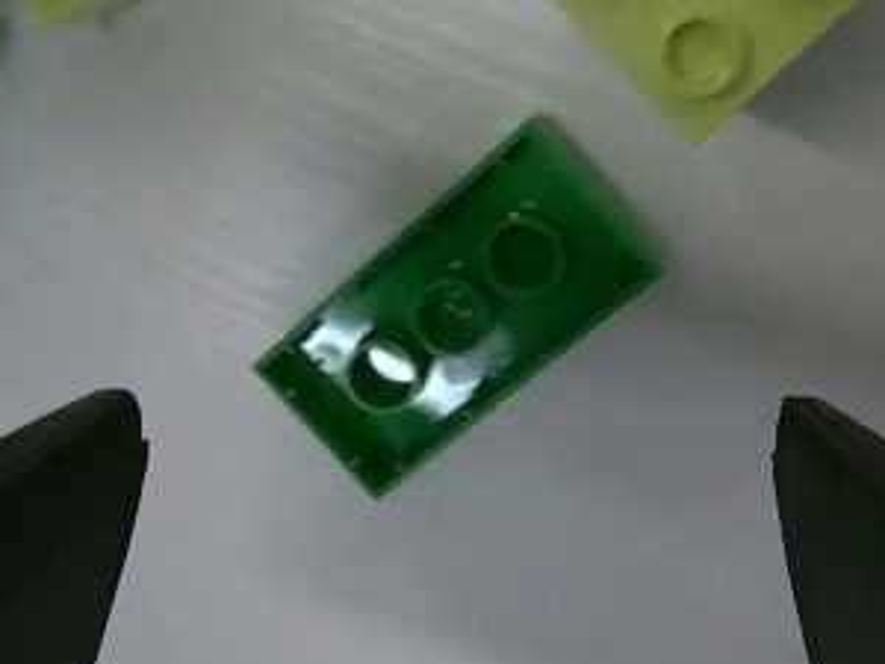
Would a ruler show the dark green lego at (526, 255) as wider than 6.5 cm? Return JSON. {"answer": false}
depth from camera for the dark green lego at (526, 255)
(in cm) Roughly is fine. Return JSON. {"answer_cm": 18}
